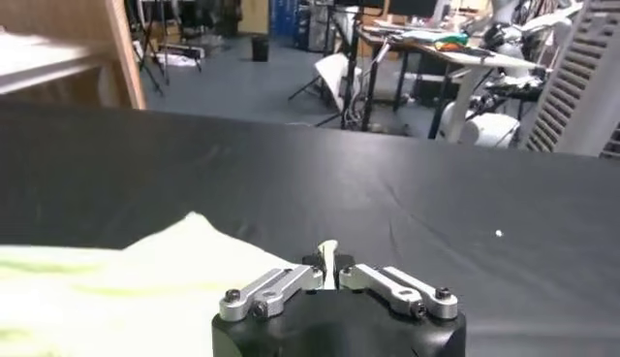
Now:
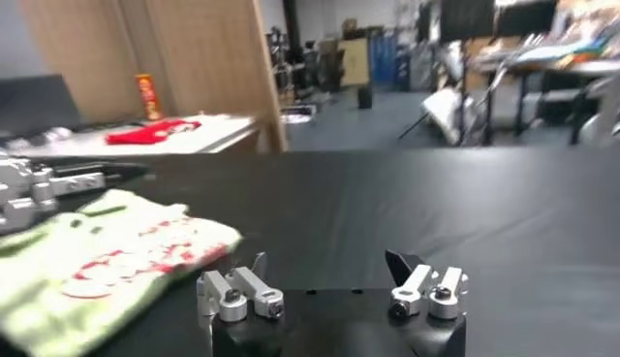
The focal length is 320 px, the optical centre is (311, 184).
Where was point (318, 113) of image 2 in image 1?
[206, 58]
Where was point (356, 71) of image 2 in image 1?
[255, 17]
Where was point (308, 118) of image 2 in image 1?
[194, 63]
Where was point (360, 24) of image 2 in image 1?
out of view
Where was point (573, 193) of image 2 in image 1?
[415, 202]
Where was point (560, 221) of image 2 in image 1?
[394, 243]
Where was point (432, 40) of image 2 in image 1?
[329, 1]
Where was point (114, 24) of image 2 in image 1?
out of view
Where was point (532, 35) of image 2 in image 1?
[417, 16]
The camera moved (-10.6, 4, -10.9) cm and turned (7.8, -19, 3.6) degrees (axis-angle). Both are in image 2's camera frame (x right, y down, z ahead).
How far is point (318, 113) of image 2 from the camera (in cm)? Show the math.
Match in image 1: (206, 58)
Lens distortion: small
Corrected for the turn = (206, 58) rotated by (-7.8, 19, -3.6) degrees = (312, 114)
Disparity in x = 312 - 318 = -6 px, too small to triangulate
Depth by eye ≈ 533.2 cm
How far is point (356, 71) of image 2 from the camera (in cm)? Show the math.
Match in image 1: (255, 17)
Lens distortion: small
Corrected for the turn = (255, 17) rotated by (-7.8, 19, -3.6) degrees = (354, 71)
Disparity in x = 354 - 356 = -2 px, too small to triangulate
Depth by eye ≈ 720.6 cm
